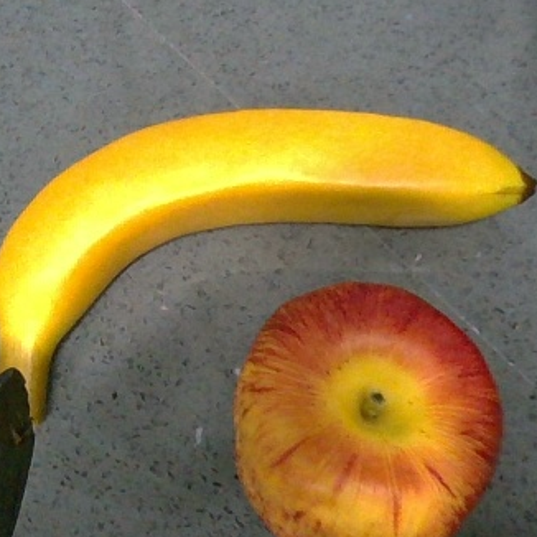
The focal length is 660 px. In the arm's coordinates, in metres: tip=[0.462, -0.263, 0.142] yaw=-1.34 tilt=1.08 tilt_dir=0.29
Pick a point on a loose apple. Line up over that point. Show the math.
Loose apple: pixel (369, 424)
Going straight down, the gripper lands at: (292, 457)
Error right in the picture ≈ 0.017 m
Error up in the picture ≈ 0.008 m
Picture right, in the arm's axes = (cos(yaw), sin(yaw)) = (cos(-1.34), sin(-1.34)) = (0.229, -0.973)
Picture up, in the arm's axes = (-sin(yaw), cos(yaw)) = (0.973, 0.229)
Move = error right × picture right + error up × picture up = 0.017 × (0.229, -0.973) + 0.008 × (0.973, 0.229) = (0.012, -0.015) m
New position = tip + move = (0.462, -0.263) + (0.012, -0.015) = (0.474, -0.278) m
Distance to move = √(0.012² + (-0.015)²) = 0.019 m
Lined up to begin with (within 0.02 m)? 0.019 < 0.02, so yes
